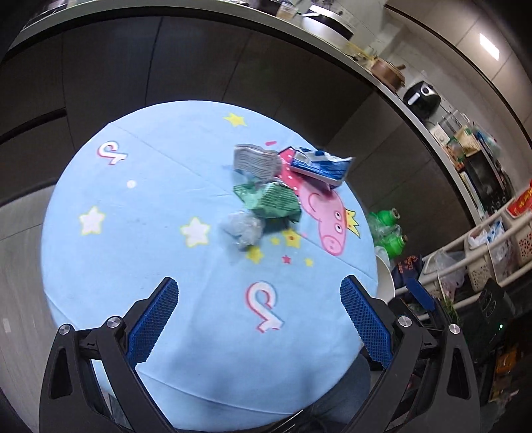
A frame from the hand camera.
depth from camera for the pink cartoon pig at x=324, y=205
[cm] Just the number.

36.5

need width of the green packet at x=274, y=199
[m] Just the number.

0.045

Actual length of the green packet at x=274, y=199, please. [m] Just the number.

0.091

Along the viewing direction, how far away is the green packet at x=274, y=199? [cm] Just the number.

25.1

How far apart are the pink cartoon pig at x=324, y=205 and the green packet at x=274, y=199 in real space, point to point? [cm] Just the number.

15.2

